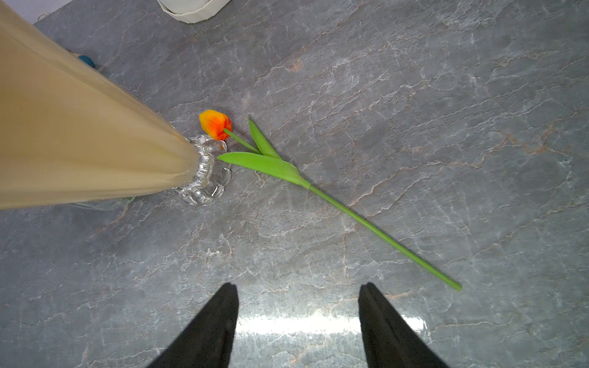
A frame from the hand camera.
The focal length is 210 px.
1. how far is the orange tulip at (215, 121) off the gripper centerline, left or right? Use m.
Left by 0.101 m
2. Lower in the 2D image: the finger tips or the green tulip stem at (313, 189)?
The finger tips
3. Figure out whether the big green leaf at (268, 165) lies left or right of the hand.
Left
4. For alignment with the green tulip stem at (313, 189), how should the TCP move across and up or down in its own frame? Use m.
Right by 0.019 m / down by 0.026 m
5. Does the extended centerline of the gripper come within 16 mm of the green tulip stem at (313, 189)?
No
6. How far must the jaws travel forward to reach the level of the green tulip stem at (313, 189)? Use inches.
Approx. 5.5 in
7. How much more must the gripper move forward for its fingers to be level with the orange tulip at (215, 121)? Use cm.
Approx. 19.2 cm
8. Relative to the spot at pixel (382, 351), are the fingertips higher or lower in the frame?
Higher
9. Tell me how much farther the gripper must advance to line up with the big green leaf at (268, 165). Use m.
Approx. 0.155 m
